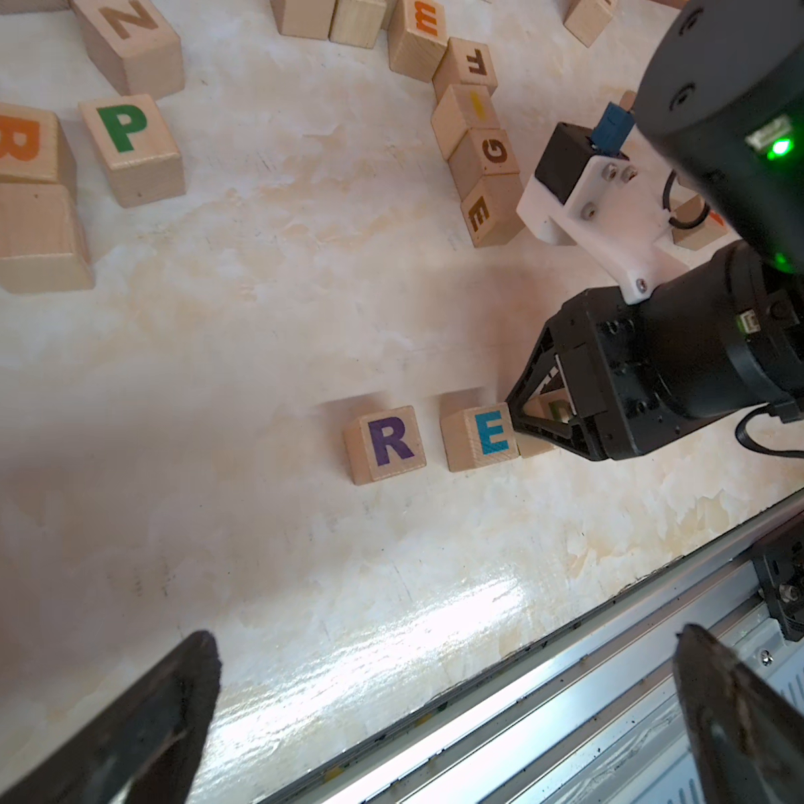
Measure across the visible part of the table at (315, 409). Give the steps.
Real size ≈ 36.4 cm
Endpoints: (315, 42), (315, 766)
Apparent size = 766 − 42 = 724 px
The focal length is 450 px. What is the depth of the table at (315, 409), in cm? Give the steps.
Depth = focal length × real size / apparent size = 450 × 36.4 / 724 = 22.6 cm
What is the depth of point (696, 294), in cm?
16.9
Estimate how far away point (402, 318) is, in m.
0.263
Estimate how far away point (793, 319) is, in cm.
14.3
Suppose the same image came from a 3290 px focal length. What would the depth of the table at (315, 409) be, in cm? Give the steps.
Depth = focal length × real size / apparent size = 3290 × 36.4 / 724 = 165.4 cm
